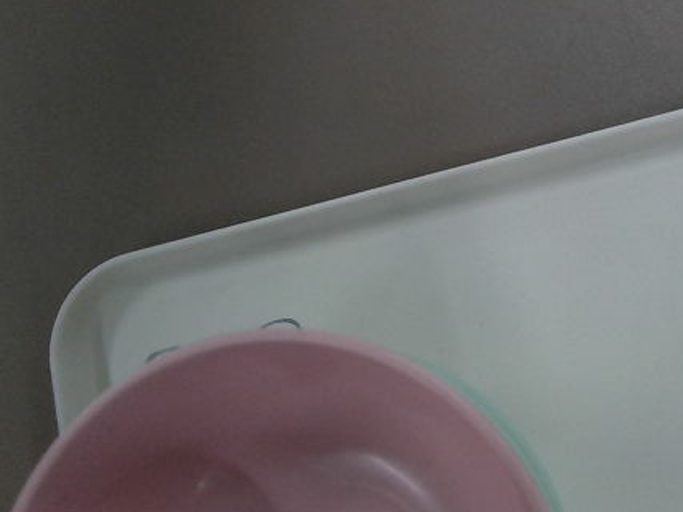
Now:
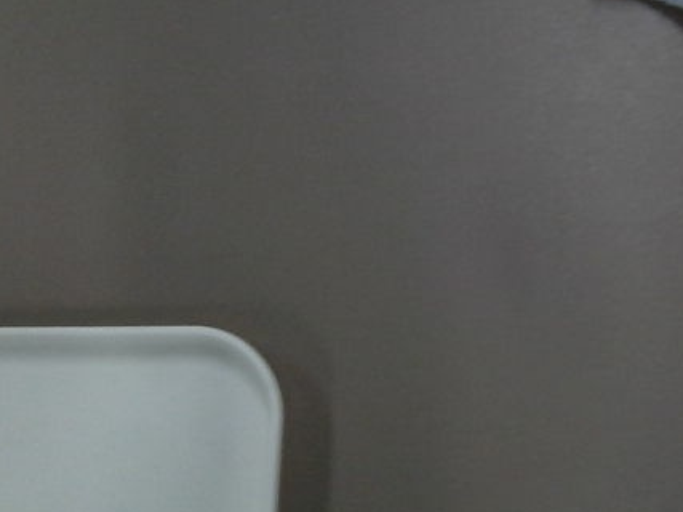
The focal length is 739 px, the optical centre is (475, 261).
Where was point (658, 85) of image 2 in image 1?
out of view
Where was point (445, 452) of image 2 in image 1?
out of view
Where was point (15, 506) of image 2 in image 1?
[619, 322]
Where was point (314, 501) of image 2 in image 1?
out of view
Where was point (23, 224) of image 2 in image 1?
[523, 55]
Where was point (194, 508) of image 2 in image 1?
out of view
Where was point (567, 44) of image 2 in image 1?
out of view
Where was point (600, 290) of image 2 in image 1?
out of view
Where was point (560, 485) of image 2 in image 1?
out of view
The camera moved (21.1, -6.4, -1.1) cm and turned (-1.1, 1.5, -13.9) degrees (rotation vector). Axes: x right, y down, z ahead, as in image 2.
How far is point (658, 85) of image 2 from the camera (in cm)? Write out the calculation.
Match in image 1: out of view, so can't triangulate
Estimated depth ≈ 30.1 cm
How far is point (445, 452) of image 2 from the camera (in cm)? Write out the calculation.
Match in image 1: out of view, so can't triangulate
Estimated depth ≈ 27.9 cm
